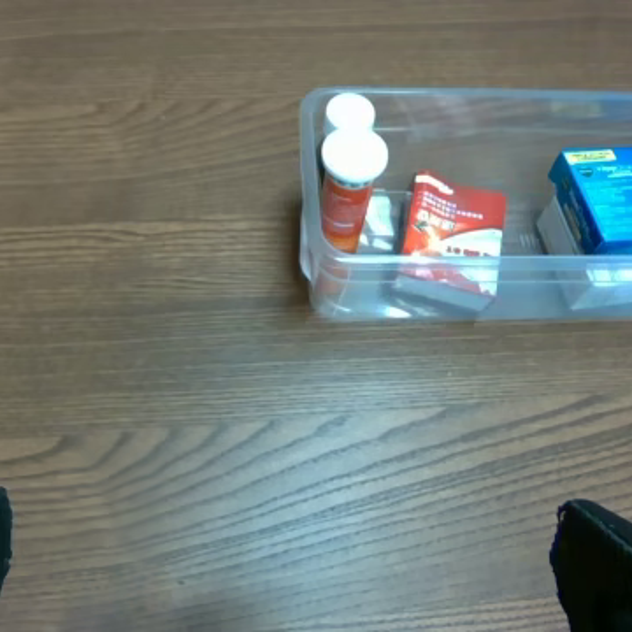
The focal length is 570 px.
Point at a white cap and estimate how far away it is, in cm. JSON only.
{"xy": [353, 151], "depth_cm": 29.6}
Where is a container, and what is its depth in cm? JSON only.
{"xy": [478, 134], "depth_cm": 40.5}
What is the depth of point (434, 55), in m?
0.530
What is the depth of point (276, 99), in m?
0.495
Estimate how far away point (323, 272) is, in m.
0.338
